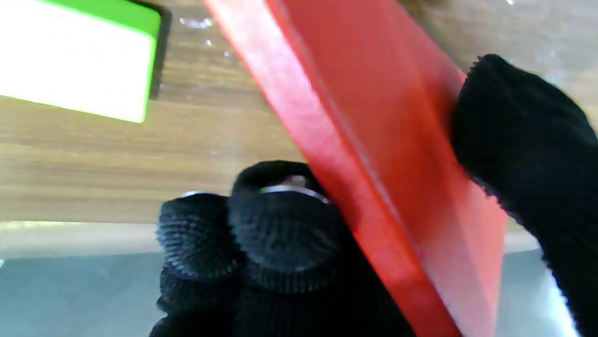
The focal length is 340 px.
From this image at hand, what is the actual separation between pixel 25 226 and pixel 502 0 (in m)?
0.41

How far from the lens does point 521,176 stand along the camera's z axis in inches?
2.50

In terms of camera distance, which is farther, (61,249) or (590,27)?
(61,249)

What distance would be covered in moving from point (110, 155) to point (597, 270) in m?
0.19

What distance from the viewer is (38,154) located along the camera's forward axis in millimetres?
180

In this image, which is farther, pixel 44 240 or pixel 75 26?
pixel 44 240

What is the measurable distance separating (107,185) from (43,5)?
0.17 meters

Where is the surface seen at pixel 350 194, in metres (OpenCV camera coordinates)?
(0.009, 0.005, 0.060)

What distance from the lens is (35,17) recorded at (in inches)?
3.27

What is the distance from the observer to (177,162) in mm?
187

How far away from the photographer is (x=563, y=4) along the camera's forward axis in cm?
7.9

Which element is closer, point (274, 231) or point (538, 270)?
point (274, 231)

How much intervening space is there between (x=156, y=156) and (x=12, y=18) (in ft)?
0.33

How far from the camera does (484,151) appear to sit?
7.3 centimetres

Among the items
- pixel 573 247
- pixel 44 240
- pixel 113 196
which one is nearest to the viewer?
pixel 573 247

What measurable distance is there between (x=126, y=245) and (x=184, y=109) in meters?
0.27

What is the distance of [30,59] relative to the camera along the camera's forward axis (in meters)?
0.10

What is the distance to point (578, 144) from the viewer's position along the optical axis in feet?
0.19

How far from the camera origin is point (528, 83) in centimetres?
6.9

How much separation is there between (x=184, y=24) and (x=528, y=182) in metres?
0.09

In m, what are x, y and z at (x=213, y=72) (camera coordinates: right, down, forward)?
(-0.027, -0.031, 0.113)

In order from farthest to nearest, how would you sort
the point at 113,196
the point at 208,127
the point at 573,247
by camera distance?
the point at 113,196 > the point at 208,127 > the point at 573,247

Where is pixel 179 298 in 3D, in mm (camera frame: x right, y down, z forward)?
(-32, 36, 97)
